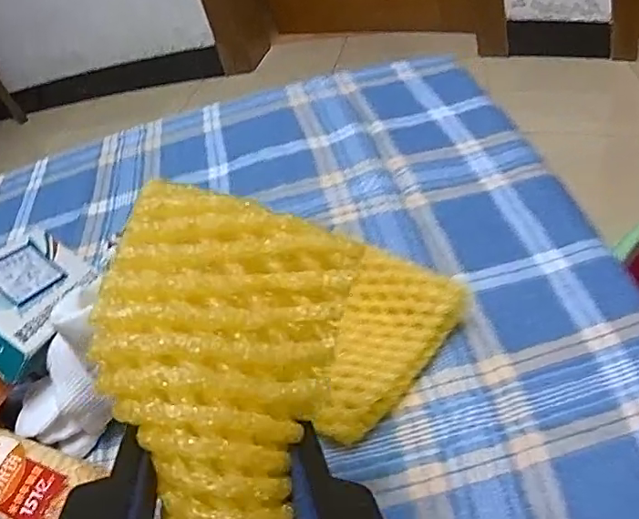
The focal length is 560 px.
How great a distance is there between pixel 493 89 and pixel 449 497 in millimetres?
1539

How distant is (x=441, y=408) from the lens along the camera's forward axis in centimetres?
20.1

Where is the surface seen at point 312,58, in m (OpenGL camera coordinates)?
(-0.007, 0.712, -1.907)

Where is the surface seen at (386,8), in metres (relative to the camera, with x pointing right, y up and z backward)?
(0.270, 0.907, -1.891)

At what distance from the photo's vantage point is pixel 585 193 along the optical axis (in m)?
1.13

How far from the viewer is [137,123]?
71.99 inches

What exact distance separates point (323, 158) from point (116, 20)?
6.142ft

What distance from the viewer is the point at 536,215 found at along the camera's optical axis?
26.9 centimetres

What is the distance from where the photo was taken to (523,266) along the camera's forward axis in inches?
9.70

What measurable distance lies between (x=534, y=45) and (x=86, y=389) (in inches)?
70.39

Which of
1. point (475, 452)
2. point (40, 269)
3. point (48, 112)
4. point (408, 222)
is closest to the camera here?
point (475, 452)

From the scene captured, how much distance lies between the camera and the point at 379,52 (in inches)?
72.65

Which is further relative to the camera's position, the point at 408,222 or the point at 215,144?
the point at 215,144

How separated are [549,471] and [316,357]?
0.383 ft

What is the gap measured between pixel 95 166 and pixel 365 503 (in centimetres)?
38.3

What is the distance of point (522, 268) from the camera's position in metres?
0.25

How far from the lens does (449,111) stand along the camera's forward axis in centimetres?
35.9

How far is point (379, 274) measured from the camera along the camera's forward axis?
0.768ft

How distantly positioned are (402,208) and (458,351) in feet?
0.32

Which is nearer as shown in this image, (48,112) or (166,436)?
(166,436)

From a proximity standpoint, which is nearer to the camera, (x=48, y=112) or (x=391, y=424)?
(x=391, y=424)

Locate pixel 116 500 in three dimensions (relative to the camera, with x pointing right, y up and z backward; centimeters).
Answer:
(-3.3, -4.1, -8.3)

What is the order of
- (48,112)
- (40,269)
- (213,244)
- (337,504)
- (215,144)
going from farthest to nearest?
(48,112) → (215,144) → (40,269) → (213,244) → (337,504)
